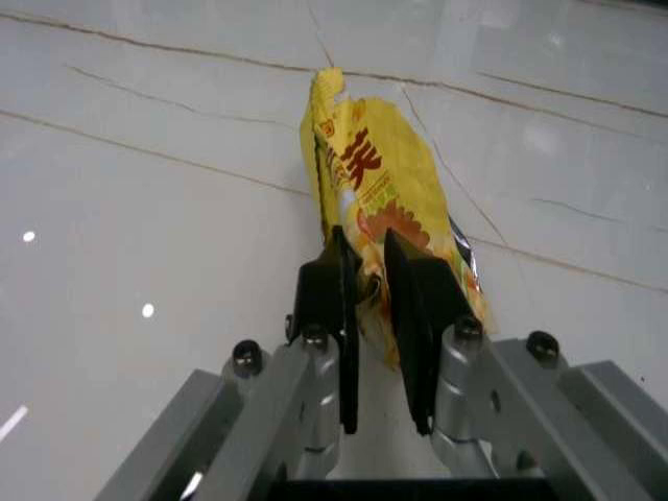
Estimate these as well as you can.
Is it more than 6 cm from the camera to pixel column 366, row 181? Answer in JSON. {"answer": true}
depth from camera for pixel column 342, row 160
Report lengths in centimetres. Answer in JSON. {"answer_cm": 13.2}
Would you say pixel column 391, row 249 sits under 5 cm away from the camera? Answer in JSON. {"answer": false}
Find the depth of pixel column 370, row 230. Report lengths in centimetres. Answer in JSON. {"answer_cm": 12.9}
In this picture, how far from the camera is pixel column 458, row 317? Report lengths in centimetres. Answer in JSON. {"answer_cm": 8.8}
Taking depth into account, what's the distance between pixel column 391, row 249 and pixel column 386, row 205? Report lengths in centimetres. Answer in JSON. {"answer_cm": 1.9}
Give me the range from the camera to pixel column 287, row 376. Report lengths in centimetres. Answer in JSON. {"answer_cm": 7.3}
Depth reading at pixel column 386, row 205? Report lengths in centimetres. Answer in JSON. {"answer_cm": 13.2}
